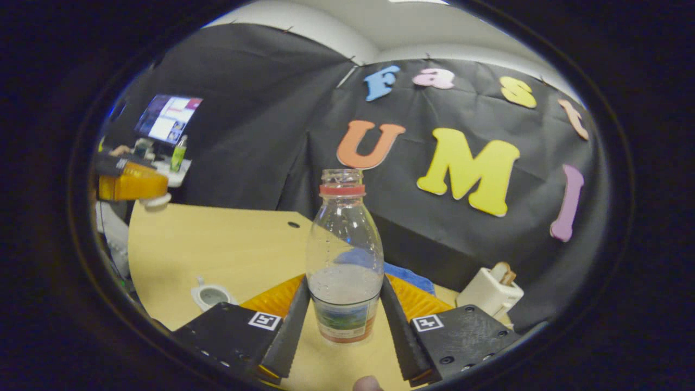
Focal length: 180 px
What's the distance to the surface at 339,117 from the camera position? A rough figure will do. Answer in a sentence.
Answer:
The camera is 1019 millimetres from the surface at 339,117.
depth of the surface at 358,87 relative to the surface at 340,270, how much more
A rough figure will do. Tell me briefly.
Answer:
953 millimetres, approximately.
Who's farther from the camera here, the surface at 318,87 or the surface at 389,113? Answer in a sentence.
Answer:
The surface at 318,87 is deeper.
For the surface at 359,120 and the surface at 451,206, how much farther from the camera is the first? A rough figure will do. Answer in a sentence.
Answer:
It's 390 millimetres deeper.
